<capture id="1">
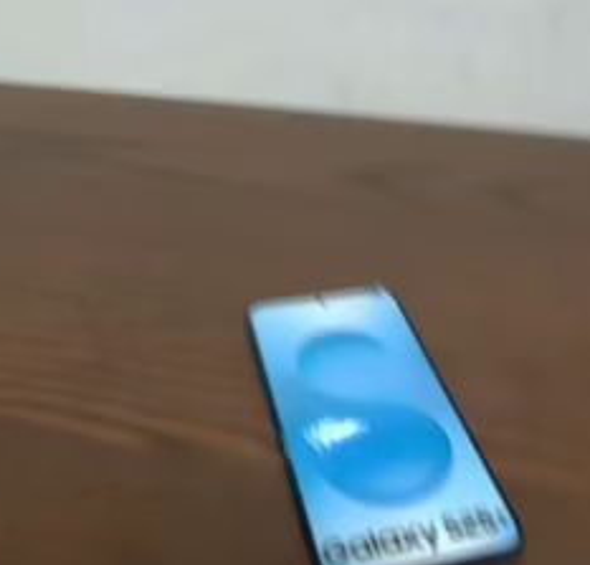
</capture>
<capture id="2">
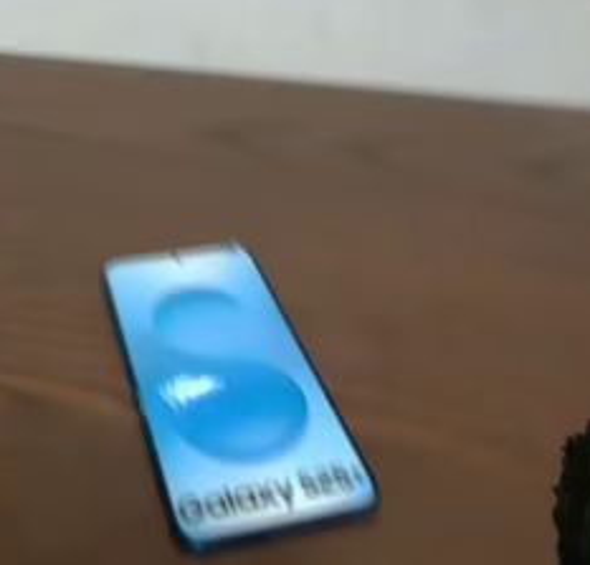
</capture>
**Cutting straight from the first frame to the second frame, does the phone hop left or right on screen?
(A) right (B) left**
(B)

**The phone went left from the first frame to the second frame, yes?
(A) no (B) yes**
(B)

